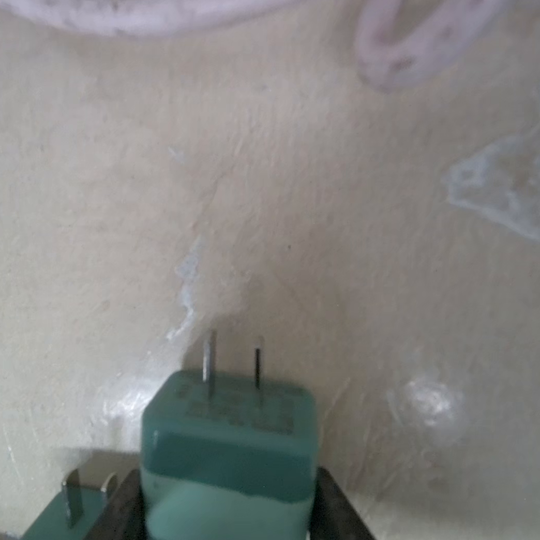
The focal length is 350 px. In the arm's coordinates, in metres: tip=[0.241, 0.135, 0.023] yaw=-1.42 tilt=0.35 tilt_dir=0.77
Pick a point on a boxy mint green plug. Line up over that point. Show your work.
Boxy mint green plug: pixel (229, 431)
Going straight down, the gripper lands at: (230, 495)
Offset right in the image ≈ 0.002 m
Offset up in the image ≈ 0.025 m
Image right, in the arm's axes = (cos(yaw), sin(yaw)) = (cos(-1.42), sin(-1.42)) = (0.150, -0.989)
Image up, in the arm's axes = (-sin(yaw), cos(yaw)) = (0.989, 0.150)
Move = offset right × image right + offset up × image up = 0.002 × (0.150, -0.989) + 0.025 × (0.989, 0.150) = (0.025, 0.002) m
Goal = tip + move = (0.241, 0.135) + (0.025, 0.002) = (0.266, 0.137) m
Distance to move = √(0.025² + 0.002²) = 0.025 m
Lined up to begin with (within 0.02 m)? 0.025 ≥ 0.02, so no
